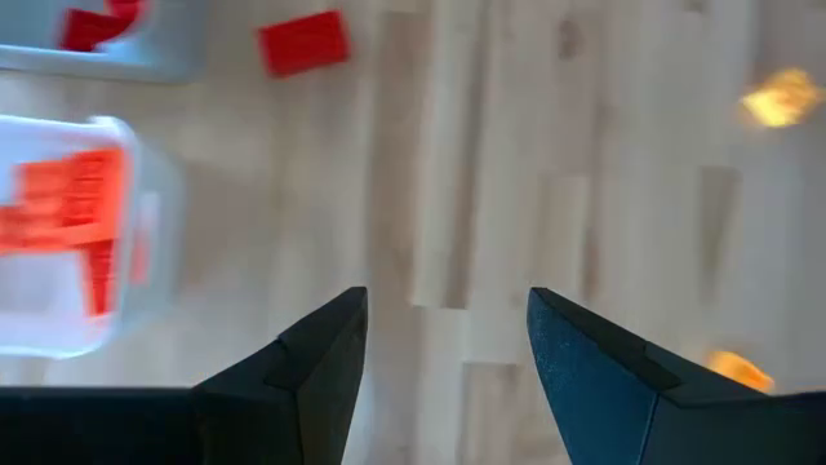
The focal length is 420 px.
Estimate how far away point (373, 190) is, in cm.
32.3
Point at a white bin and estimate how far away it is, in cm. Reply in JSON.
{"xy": [49, 328], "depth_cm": 30.4}
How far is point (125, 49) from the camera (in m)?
0.25
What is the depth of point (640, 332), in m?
0.33
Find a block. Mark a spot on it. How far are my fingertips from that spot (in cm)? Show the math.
Where the fingertips would meet: pixel (454, 309), depth ≈ 11.0 cm
Block: pixel (305, 44), depth ≈ 30.4 cm
Ahead = object depth - fingertip depth = 30.4 - 11.0 = 19.4 cm
Right of the fingertips ≈ -9.1 cm
Down from the fingertips ≈ -15.9 cm
Total distance = sqrt(ahead^2 + right^2 + down^2) = sqrt(19.4^2 + (-9.1)^2 + (-15.9)^2) = 26.7 cm
